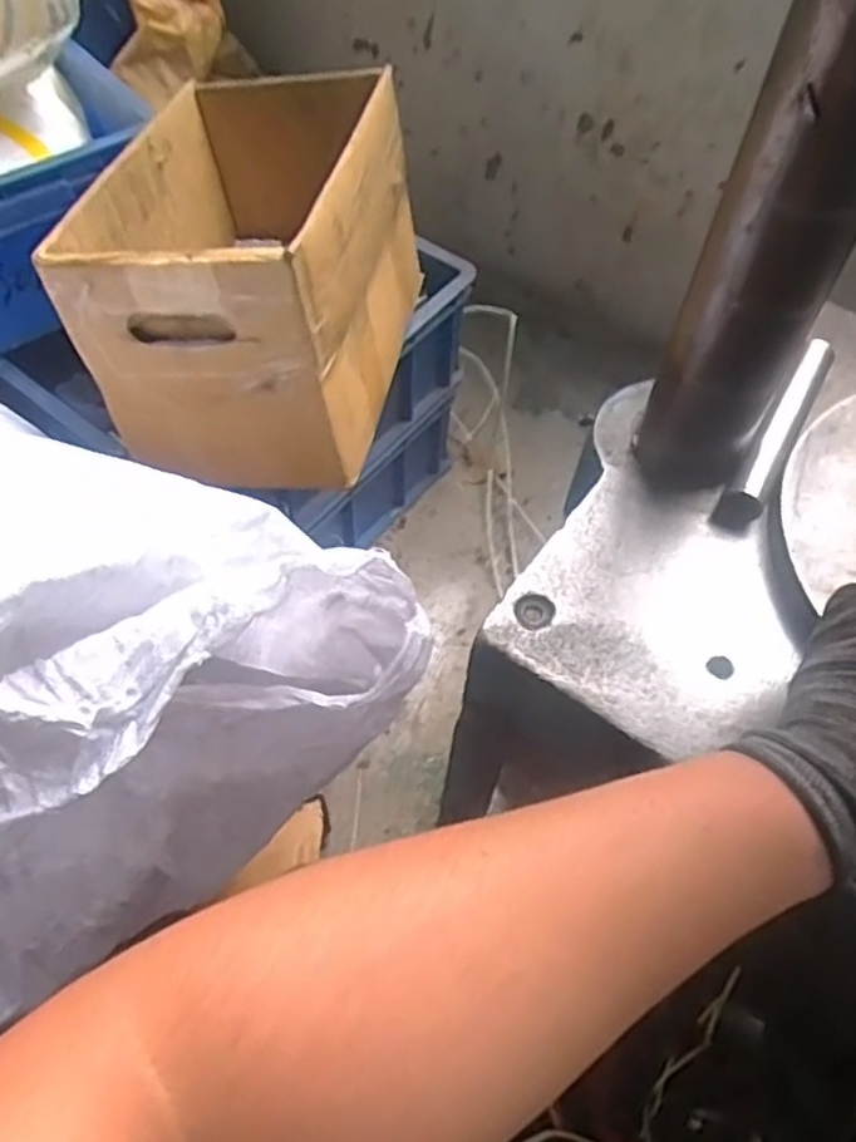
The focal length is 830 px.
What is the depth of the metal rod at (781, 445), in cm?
51.6
